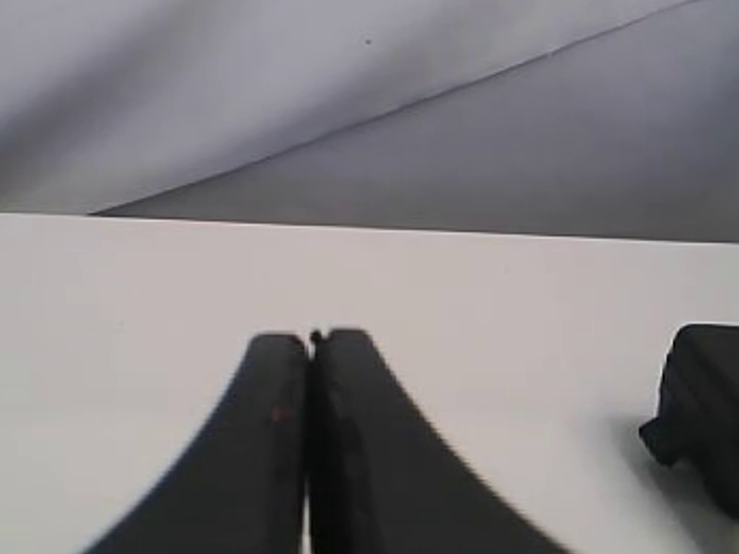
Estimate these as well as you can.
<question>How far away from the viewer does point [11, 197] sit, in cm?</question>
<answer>90 centimetres, roughly.</answer>
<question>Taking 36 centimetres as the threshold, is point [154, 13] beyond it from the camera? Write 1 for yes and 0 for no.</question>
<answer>1</answer>
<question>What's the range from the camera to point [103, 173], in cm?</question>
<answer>Roughly 90 centimetres.</answer>
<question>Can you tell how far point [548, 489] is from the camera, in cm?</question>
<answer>Roughly 49 centimetres.</answer>
